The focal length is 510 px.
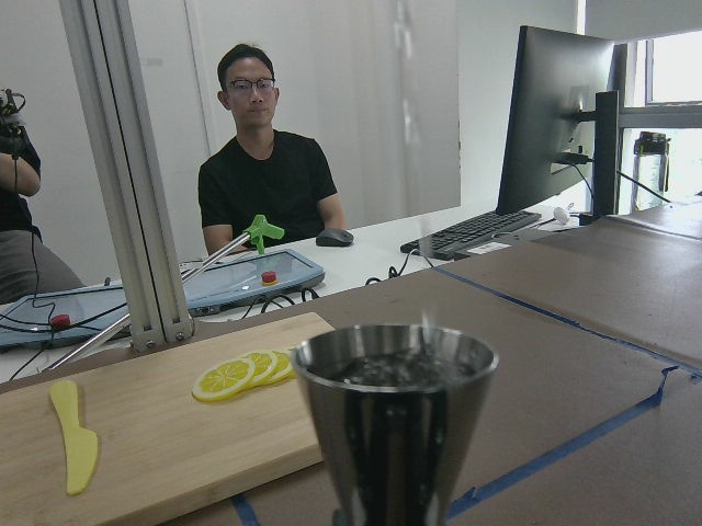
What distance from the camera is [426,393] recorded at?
4.40 inches

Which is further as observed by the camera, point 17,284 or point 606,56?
point 17,284

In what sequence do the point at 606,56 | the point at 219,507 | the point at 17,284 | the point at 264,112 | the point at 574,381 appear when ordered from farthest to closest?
1. the point at 264,112
2. the point at 17,284
3. the point at 606,56
4. the point at 574,381
5. the point at 219,507

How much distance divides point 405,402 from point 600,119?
1074 millimetres

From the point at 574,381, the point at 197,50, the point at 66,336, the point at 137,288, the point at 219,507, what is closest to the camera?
the point at 219,507

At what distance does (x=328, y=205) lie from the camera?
178.4 cm

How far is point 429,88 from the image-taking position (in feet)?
7.794

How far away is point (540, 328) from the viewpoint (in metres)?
0.565

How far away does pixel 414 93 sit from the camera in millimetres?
2465

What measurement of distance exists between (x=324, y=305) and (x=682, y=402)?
1.350 feet

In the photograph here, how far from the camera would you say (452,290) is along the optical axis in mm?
691

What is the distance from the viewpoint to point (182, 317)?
1.945 feet

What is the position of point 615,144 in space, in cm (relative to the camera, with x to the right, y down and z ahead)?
(52.6, -24.3, 101.4)

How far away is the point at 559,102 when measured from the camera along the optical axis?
3.177 ft

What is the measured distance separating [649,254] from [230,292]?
72.1cm

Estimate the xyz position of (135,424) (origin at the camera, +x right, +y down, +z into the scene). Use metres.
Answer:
(-0.178, 0.131, 0.419)

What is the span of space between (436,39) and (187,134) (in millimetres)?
1218

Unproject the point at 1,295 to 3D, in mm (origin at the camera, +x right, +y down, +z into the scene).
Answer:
(-854, 72, 1240)

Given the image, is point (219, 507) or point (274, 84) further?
point (274, 84)

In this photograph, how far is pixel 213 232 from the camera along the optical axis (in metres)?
1.656

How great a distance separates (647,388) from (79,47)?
0.607 metres

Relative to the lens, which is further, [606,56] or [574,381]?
[606,56]

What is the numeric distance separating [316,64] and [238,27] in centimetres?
42.9
